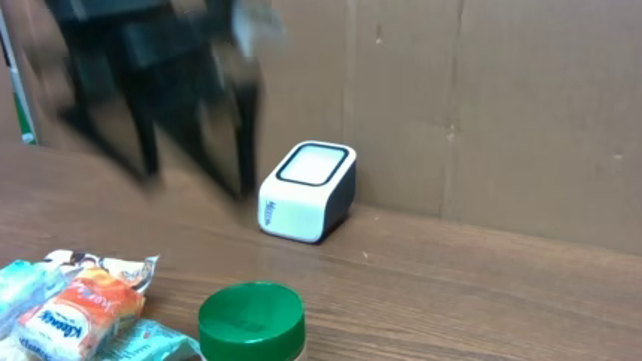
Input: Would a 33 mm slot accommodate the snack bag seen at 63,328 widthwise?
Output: No.
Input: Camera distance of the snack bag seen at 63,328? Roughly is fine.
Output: 32 cm.
